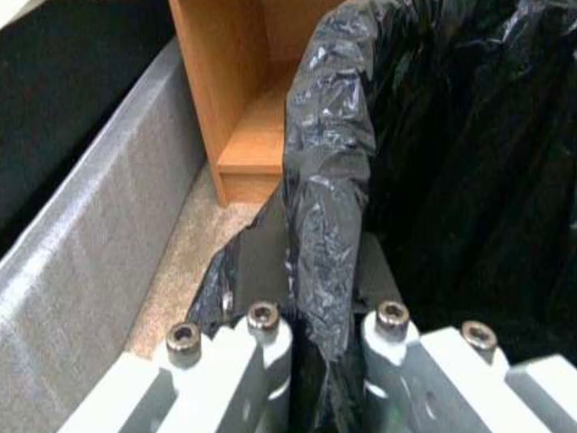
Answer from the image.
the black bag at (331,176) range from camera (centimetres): 10.2
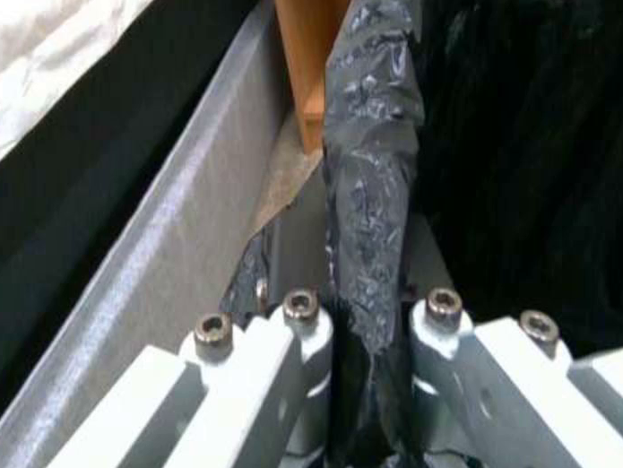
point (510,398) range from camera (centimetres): 7.4
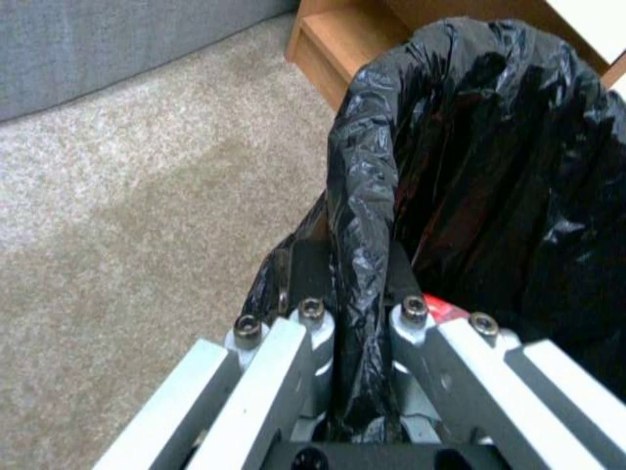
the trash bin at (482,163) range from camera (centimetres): 18.1
